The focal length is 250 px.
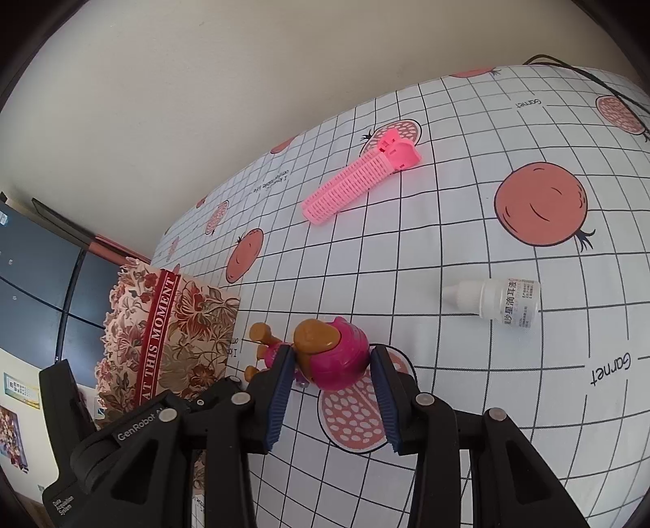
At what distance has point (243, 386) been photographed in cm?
20.1

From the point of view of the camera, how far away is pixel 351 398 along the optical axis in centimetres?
14.2

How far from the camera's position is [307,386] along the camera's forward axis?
16.3cm

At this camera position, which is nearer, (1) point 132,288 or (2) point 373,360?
(2) point 373,360

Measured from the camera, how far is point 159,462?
0.137ft

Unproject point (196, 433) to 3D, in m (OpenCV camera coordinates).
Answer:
(-0.042, 0.046, 0.060)

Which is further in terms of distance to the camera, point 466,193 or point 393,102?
point 393,102

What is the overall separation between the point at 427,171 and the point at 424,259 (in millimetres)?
75

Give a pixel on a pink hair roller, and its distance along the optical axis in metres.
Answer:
(357, 180), 0.180 metres

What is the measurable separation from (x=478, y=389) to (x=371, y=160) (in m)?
0.168

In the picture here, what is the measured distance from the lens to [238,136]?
1.340 feet

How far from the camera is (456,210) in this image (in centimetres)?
14.1

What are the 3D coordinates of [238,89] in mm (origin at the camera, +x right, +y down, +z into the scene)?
(-153, -331, 300)

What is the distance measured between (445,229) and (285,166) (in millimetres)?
242

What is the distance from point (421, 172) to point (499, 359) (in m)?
0.142

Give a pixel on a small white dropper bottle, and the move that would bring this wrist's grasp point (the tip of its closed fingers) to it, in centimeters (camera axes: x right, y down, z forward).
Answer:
(497, 302), offset (7.4, -2.9, -3.6)

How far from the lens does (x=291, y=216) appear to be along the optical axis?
9.74 inches

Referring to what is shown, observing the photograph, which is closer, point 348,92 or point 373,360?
point 373,360

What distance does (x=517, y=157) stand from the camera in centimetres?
12.0
